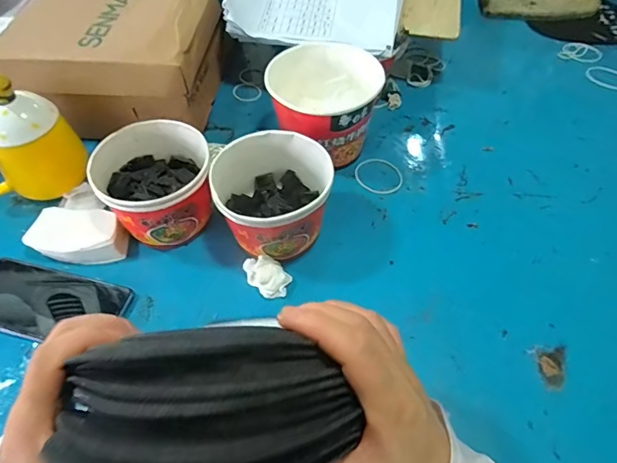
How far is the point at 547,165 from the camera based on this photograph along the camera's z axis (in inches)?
22.09

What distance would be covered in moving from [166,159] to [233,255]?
0.467 ft

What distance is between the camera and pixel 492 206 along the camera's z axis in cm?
52.0

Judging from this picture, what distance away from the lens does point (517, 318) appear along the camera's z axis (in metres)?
0.43

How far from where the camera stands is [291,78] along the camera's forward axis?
0.54m

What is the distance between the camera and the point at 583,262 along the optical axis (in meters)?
0.47

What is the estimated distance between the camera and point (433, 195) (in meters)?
0.53

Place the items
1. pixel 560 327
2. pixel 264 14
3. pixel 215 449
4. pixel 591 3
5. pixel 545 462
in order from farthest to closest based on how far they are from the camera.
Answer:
pixel 591 3 > pixel 264 14 > pixel 560 327 > pixel 545 462 > pixel 215 449

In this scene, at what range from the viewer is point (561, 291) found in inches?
17.71

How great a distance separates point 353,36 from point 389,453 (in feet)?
1.65

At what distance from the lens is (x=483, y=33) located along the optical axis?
0.76m

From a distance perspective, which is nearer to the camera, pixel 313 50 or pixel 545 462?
pixel 545 462

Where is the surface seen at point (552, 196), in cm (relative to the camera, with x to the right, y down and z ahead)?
(29.2, -4.1, 53.0)

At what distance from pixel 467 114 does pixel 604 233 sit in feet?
0.78

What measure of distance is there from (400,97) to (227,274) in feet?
1.20

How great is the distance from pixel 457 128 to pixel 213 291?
1.301 feet

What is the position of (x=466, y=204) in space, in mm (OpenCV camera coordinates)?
(186, -32, 522)

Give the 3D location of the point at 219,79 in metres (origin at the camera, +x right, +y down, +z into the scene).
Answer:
(-0.131, -0.223, 0.644)

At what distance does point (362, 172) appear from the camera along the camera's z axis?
55.4cm

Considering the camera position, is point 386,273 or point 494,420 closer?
point 494,420

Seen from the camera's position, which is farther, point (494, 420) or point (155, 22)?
point (155, 22)

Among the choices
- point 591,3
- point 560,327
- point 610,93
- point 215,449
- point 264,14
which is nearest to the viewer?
point 215,449

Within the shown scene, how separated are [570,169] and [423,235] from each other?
8.82 inches
